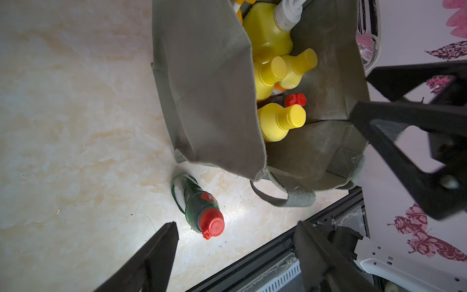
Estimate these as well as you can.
Check whether the red cap at 212,223 sits less than 0.2 m away from the jaw tips. (Y/N) Y
